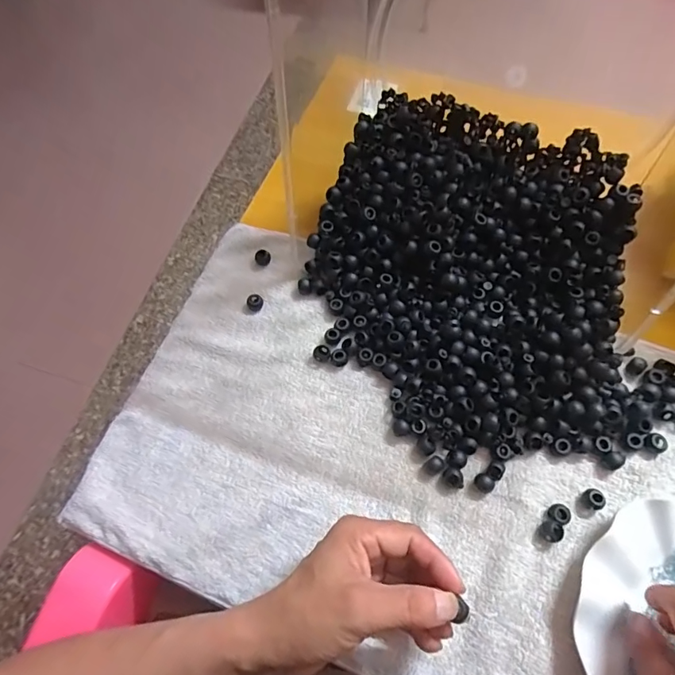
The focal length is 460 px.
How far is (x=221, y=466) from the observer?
387 mm

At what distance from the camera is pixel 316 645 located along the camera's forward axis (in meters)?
0.26

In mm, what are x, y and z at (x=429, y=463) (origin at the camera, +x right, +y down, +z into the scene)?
(73, 100, 369)

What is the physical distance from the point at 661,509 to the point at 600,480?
42 millimetres

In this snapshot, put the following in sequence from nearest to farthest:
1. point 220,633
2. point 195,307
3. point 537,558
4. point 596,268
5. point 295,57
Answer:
1. point 220,633
2. point 537,558
3. point 596,268
4. point 195,307
5. point 295,57

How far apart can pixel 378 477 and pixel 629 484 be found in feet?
0.64

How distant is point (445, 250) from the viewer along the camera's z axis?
40.6 centimetres

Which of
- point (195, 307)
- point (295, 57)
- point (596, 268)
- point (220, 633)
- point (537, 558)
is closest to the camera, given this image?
point (220, 633)

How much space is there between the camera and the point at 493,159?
0.42m

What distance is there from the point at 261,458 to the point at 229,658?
0.476 ft

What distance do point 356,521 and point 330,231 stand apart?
10.05 inches

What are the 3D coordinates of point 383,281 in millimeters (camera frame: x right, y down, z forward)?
(42, -51, 419)

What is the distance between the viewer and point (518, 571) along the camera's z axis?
33.9 centimetres

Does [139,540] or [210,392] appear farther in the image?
[210,392]

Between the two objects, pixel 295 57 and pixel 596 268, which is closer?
pixel 596 268

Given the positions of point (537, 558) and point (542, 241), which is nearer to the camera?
point (537, 558)

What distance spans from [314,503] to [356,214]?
0.25 meters

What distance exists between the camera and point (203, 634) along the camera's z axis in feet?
0.92

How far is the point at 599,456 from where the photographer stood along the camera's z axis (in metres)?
0.36

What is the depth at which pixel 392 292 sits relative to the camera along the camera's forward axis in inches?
16.53

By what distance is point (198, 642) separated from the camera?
0.28 metres

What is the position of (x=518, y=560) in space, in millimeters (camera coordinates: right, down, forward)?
(133, 164, 342)

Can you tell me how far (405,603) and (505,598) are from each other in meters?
0.11
